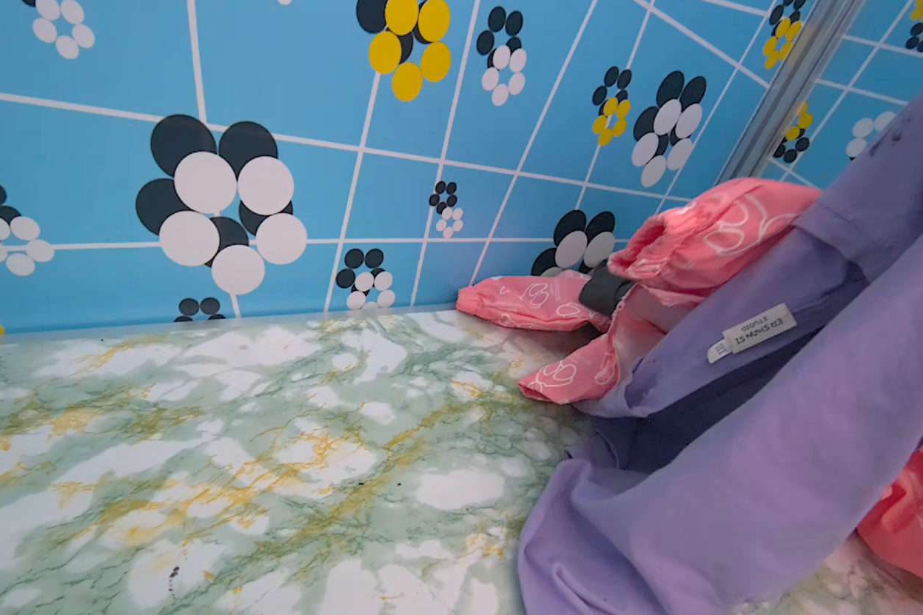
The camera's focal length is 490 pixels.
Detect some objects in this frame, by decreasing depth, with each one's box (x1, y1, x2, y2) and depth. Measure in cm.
1. pink patterned cloth: [457, 271, 609, 332], 60.0 cm
2. pink patterned cloth: [520, 178, 819, 403], 32.7 cm

